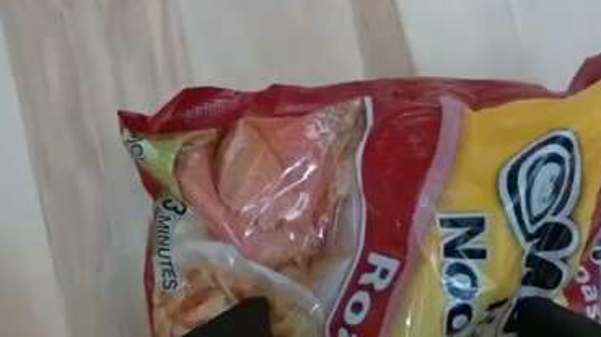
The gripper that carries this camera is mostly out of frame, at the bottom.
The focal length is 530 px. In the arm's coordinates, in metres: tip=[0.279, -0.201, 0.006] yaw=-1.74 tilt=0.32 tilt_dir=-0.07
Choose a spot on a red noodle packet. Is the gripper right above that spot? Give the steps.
Red noodle packet: at (372, 274)
Spot straight below the gripper: (392, 323)
Gap right in the picture ≈ -0.004 m
Gap up in the picture ≈ 0.011 m
Picture right, in the arm's axes = (cos(yaw), sin(yaw)) = (cos(-1.74), sin(-1.74)) = (-0.168, -0.986)
Picture up, in the arm's axes = (-sin(yaw), cos(yaw)) = (0.986, -0.168)
Move = gap right · picture right + gap up · picture up = -0.004 · (-0.168, -0.986) + 0.011 · (0.986, -0.168) = (0.012, 0.002) m
New position = tip + move = (0.279, -0.201) + (0.012, 0.002) = (0.291, -0.199) m
Length of the move = √(0.012² + 0.002²) = 0.012 m
Lined up (within 0.02 m)? 0.012 < 0.02, so yes
